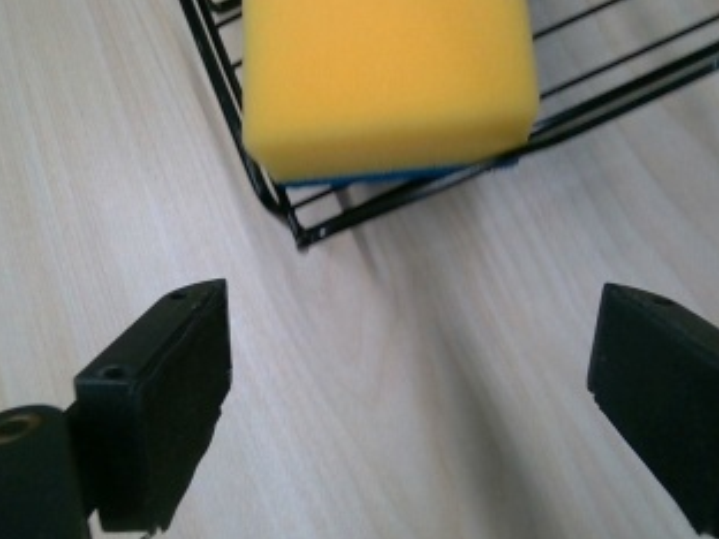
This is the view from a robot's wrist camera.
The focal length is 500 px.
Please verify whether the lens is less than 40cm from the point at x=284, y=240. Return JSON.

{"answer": true}

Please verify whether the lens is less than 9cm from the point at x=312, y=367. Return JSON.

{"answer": false}

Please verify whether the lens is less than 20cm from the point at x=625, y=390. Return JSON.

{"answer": true}

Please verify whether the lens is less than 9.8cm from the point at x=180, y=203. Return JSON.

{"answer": false}

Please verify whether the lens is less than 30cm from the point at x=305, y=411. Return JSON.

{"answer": true}

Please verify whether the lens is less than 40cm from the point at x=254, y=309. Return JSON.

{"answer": true}

